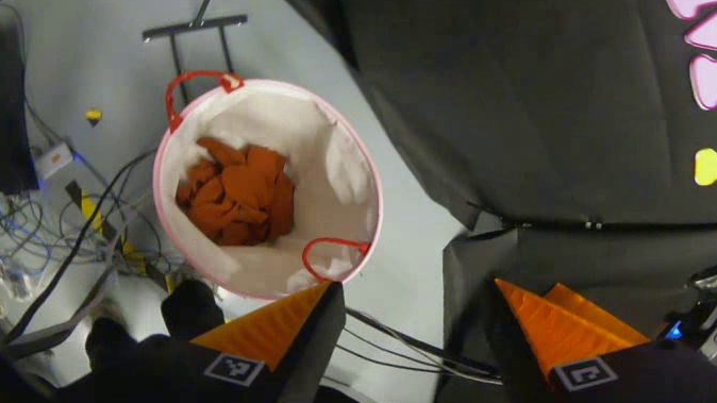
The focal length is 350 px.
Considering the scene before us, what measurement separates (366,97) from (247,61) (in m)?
0.41

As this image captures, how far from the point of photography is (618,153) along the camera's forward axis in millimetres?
613

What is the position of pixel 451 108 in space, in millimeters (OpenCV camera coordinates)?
(248, -279, 854)

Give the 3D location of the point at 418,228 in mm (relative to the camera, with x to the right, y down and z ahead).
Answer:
(223, 118, 1273)

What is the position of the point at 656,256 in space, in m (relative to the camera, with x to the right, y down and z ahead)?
(0.880, 0.258, 0.739)

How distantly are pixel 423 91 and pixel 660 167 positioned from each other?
2.182 ft

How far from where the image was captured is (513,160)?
2.840 ft

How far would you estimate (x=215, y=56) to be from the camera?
81.0cm

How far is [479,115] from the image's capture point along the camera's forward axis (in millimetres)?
806

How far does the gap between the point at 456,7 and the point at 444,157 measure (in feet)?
1.92

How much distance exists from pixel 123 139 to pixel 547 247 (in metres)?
1.34

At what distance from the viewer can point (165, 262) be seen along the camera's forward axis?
779 millimetres

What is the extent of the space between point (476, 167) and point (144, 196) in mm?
957

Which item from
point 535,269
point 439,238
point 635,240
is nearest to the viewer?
point 635,240

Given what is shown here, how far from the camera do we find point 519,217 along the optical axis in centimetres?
110.7

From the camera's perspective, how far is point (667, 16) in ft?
0.99

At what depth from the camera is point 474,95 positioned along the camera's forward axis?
753 millimetres

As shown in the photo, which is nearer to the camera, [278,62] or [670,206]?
[670,206]

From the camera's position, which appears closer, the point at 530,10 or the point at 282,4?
the point at 530,10

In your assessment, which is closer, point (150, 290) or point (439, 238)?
point (150, 290)

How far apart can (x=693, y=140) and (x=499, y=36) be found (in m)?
0.51

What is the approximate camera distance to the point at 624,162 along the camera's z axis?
24.41 inches

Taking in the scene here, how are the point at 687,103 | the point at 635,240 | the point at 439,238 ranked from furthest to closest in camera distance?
1. the point at 439,238
2. the point at 635,240
3. the point at 687,103
